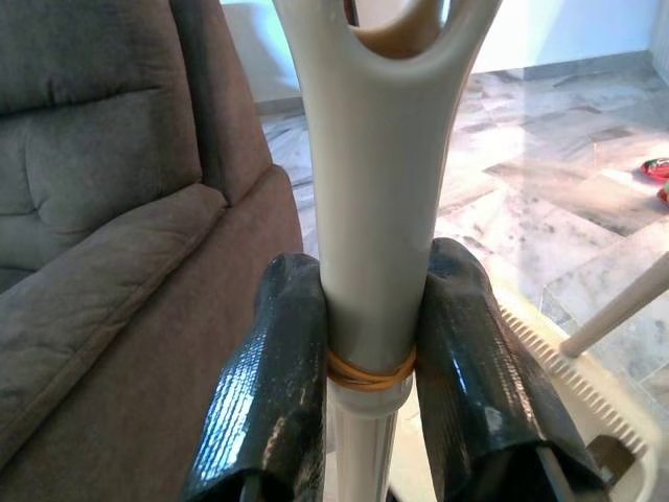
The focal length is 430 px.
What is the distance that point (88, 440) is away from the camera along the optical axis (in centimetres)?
56.7

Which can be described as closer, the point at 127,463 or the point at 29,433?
the point at 29,433

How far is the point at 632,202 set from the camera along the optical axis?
138.4 centimetres

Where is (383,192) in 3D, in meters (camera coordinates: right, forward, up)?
(0.007, 0.065, 0.009)

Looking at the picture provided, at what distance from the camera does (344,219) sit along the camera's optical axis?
7.0 cm

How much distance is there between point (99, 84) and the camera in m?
0.765

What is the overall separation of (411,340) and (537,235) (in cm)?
141.2

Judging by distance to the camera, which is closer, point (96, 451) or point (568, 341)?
point (568, 341)

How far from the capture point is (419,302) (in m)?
0.082

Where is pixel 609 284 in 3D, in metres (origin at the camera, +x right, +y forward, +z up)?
(0.712, 1.126, -0.096)

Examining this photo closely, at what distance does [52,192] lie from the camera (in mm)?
844

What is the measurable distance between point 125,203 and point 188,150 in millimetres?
155

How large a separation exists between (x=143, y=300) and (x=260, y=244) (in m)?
0.324

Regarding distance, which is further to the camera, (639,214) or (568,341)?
(639,214)

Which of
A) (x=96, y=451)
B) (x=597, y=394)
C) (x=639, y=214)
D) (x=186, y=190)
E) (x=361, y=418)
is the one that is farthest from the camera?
(x=639, y=214)

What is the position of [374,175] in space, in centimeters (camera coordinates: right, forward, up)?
(0.5, 6.3, 1.1)

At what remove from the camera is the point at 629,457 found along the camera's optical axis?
1.415 feet

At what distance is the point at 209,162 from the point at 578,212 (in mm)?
1179

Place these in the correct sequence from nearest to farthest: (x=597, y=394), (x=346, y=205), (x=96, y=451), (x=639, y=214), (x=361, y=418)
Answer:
(x=346, y=205) < (x=361, y=418) < (x=597, y=394) < (x=96, y=451) < (x=639, y=214)

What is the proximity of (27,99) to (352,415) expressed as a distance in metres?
0.996

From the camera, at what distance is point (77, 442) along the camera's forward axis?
0.552 m

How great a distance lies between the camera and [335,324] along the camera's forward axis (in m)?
0.085

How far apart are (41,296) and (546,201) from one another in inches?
58.12
